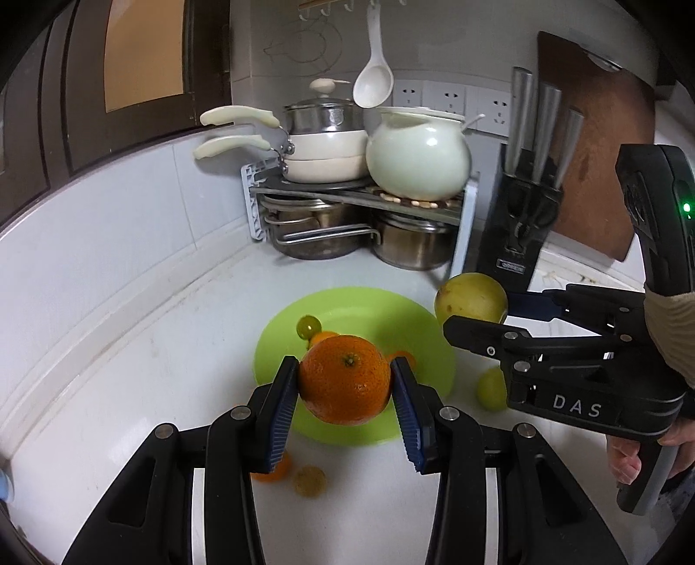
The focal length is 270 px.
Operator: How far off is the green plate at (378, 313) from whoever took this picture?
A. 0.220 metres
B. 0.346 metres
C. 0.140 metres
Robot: B.
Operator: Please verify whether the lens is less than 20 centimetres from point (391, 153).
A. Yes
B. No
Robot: B.
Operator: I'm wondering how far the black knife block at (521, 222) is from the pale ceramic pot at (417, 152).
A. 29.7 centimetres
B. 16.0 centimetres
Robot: B.
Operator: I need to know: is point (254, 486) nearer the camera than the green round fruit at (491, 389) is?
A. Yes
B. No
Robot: A.
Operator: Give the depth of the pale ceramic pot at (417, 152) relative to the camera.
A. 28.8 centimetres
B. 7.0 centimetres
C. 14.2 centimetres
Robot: A.
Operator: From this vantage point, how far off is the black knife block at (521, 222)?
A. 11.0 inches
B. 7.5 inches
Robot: A.
